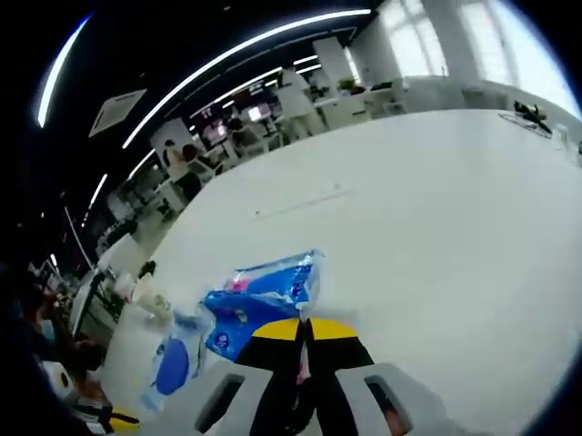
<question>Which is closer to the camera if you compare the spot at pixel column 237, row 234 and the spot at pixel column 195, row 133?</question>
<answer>The spot at pixel column 237, row 234 is closer.</answer>
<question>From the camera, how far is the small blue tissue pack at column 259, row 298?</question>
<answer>I'd say 134 mm.</answer>
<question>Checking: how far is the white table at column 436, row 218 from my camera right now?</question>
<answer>About 244 mm from the camera.</answer>
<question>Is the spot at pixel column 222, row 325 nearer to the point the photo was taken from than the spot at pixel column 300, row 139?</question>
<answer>yes</answer>
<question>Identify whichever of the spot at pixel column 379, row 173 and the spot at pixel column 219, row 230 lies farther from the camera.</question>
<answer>the spot at pixel column 219, row 230</answer>
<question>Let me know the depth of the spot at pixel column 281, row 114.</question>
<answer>The spot at pixel column 281, row 114 sits about 2847 mm away.</answer>
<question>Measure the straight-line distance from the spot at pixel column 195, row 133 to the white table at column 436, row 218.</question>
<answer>The distance is about 3924 mm.</answer>
